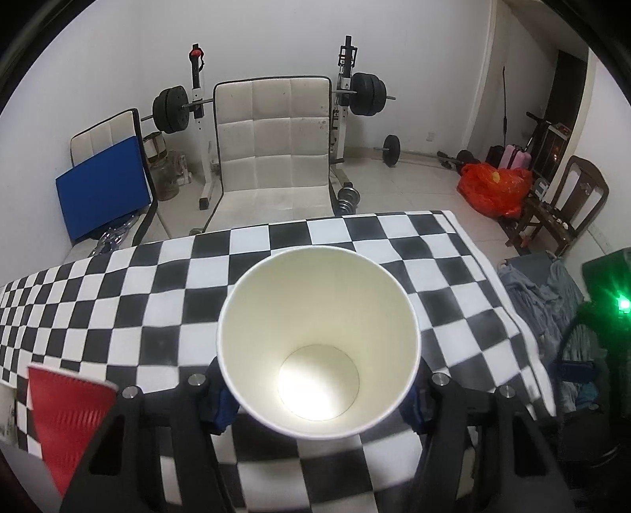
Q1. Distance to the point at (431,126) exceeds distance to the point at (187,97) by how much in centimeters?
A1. 68.1 cm

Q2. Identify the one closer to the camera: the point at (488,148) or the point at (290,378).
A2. The point at (290,378)

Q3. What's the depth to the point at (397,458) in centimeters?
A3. 13.7 cm

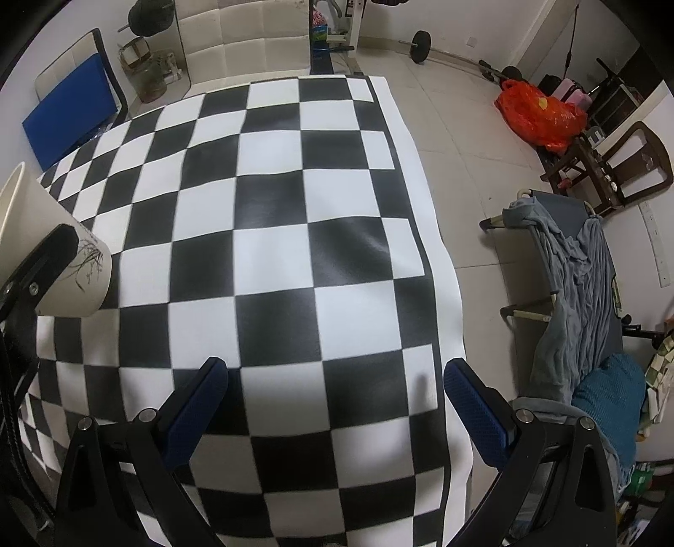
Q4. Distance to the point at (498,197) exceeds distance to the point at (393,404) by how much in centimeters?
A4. 93.5 cm

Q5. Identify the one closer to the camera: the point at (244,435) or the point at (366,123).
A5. The point at (244,435)

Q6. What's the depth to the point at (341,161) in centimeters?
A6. 15.1 cm

